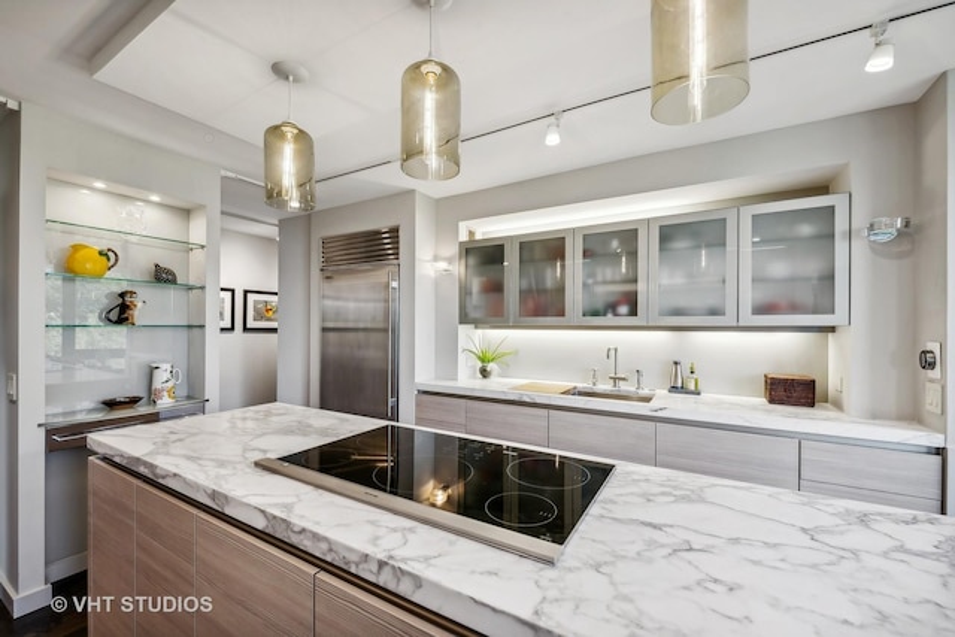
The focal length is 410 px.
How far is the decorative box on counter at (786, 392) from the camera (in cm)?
245.2
